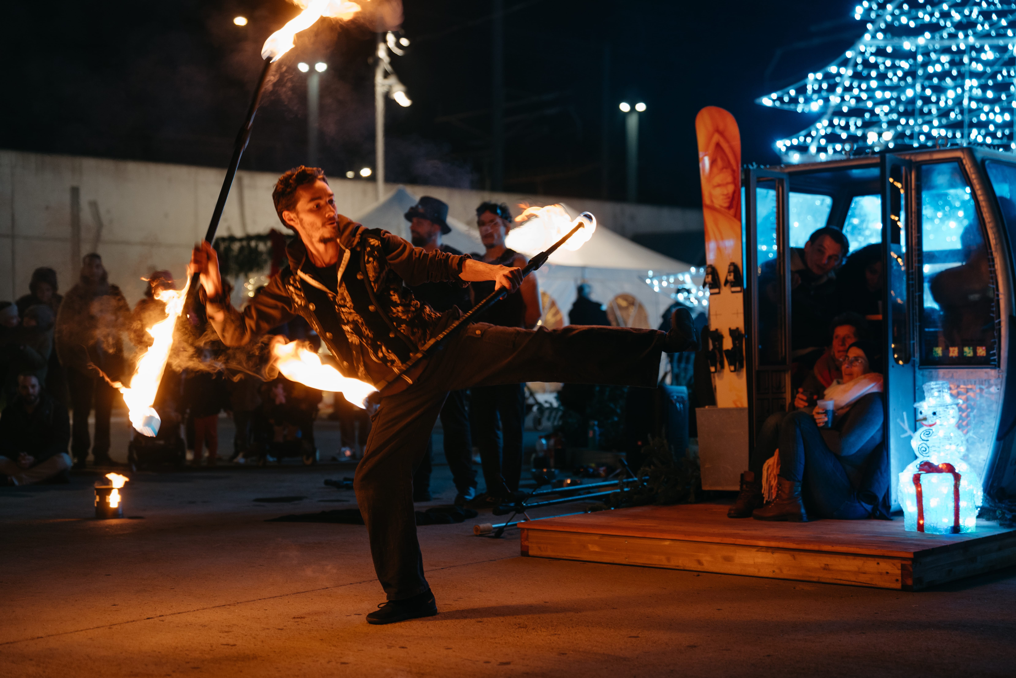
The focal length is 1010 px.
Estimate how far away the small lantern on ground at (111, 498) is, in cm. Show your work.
Opposite edges: (111, 472), (111, 518)
Real size ≈ 33.7 cm
Size in the image = 518 - 472 = 46 px
Depth = focal length × real size / size in the image = 1010 × 33.7 / 46 = 739.9 cm
